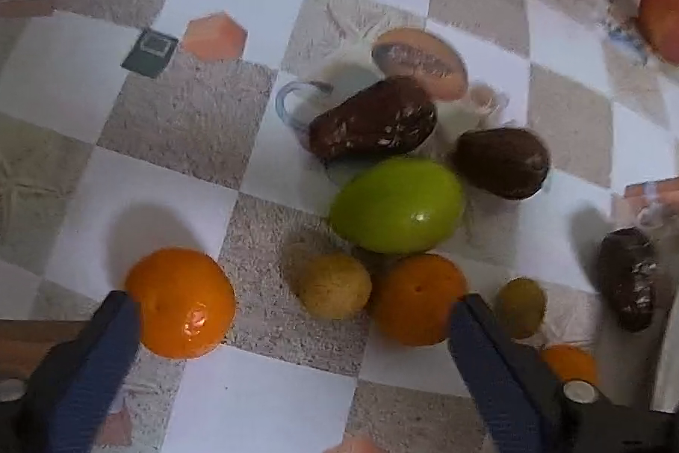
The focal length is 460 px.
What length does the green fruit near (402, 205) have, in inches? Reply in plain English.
Roughly 2.1 inches at its longest.
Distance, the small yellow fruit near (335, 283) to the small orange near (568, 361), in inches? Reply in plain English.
Roughly 4.2 inches.
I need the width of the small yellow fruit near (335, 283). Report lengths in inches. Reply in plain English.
1.0 inches wide.
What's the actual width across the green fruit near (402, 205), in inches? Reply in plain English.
Around 1.4 inches, I'd say.
